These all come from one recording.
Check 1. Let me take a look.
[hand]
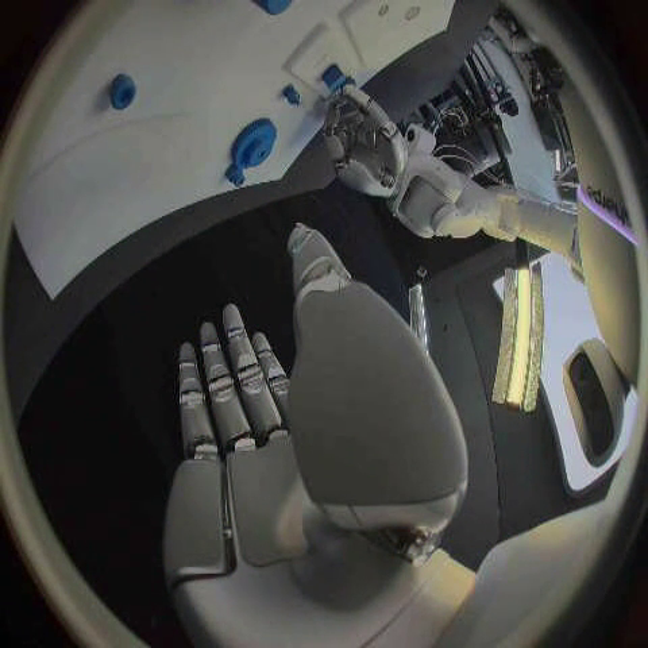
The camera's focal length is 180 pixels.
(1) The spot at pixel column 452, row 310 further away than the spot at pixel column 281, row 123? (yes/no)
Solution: yes
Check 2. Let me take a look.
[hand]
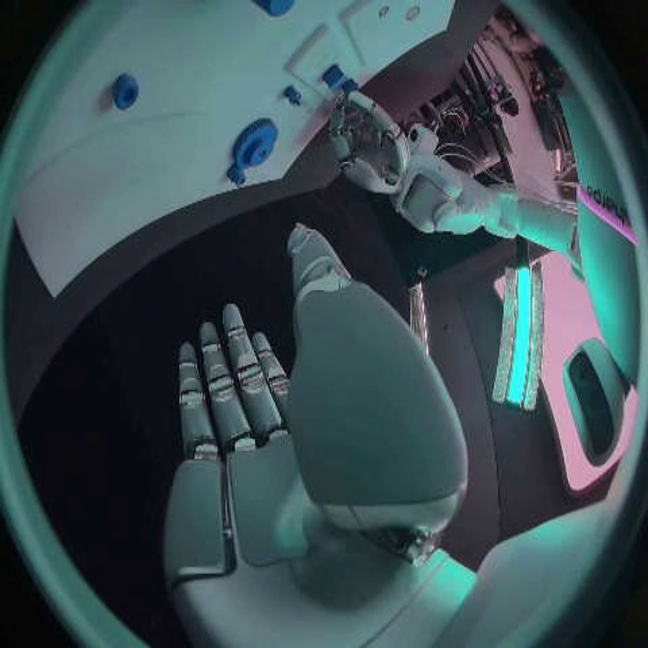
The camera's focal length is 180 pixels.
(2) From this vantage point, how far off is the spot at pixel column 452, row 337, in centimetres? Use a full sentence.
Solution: The camera is separated from the spot at pixel column 452, row 337 by 191.8 centimeters.
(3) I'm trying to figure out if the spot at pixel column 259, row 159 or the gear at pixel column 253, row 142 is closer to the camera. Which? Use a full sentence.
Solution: Comparing the spot at pixel column 259, row 159 and the gear at pixel column 253, row 142, the smaller distance from the camera belongs to the gear at pixel column 253, row 142.
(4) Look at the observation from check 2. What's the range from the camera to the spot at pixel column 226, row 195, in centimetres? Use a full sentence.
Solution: The spot at pixel column 226, row 195 appears at a camera distance of 24.3 centimeters.
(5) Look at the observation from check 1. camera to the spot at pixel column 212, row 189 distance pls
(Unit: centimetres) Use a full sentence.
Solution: The spot at pixel column 212, row 189 lies at roughly 19.6 centimeters from the camera.
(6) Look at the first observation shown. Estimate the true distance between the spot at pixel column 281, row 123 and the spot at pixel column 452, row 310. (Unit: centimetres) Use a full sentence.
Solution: The distance of the spot at pixel column 281, row 123 from the spot at pixel column 452, row 310 is about 270.8 centimeters.
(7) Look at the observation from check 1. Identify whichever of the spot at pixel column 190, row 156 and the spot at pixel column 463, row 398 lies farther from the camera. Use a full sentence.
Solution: Of the spot at pixel column 190, row 156 and the spot at pixel column 463, row 398, the more remote from the camera is the spot at pixel column 463, row 398.
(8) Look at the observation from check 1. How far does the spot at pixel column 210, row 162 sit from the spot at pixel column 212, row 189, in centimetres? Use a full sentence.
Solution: A string stretched from the spot at pixel column 212, row 189 to the spot at pixel column 210, row 162 would measure 4.9 centimeters.
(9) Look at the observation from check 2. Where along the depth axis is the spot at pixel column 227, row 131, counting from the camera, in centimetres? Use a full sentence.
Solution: The estimated depth of the spot at pixel column 227, row 131 from the camera is 13.3 centimeters.
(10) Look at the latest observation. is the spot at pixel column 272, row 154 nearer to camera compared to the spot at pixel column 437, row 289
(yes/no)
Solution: yes
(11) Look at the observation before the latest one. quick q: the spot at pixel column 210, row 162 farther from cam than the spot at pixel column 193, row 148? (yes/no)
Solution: yes
